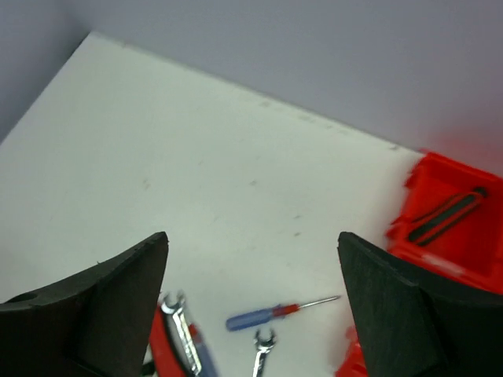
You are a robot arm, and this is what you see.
Sideways distance, fingertips to the silver wrench seen at (264, 345) (centimetres)? 1.5 centimeters right
side-to-side offset of the blue-handled screwdriver seen at (244, 321) from fingertips
(in centimetres) 1.3 centimeters left
Tool tip moves 9 centimeters along its heading. Still short of the silver wrench seen at (264, 345) afterwards? No
Along the gripper's axis, how far is the blue-handled screwdriver seen at (244, 321) ahead of the jaws (centimetres)? 6.4 centimeters
